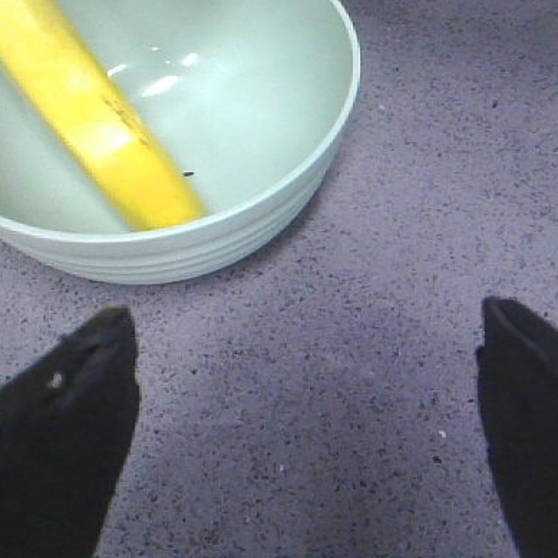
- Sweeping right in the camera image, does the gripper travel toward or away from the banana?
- Away from
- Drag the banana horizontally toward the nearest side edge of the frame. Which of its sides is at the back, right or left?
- Right
